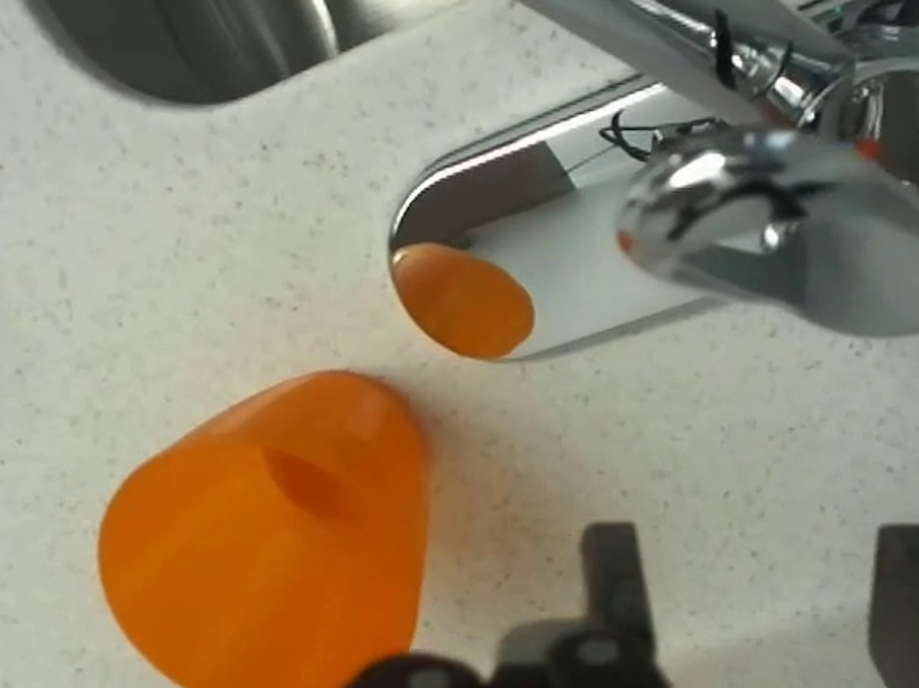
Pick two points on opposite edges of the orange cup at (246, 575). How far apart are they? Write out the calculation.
Actual span ≈ 9.0 cm
Edge pixels: (134, 648), (429, 457)
Span in pixels = √((429 − 134)² + (648 − 457)²) = 351 px
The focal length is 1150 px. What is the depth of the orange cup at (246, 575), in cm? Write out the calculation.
Distance from the camera = focal length × actual span / span in pixels = 1150 × 9.0 / 351 = 29.5 cm
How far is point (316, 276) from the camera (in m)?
0.319
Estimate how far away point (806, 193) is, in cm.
12.4
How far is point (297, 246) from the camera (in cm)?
31.6
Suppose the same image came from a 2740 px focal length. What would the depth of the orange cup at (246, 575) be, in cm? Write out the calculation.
Distance from the camera = focal length × actual span / span in pixels = 2740 × 9.0 / 351 = 70.3 cm
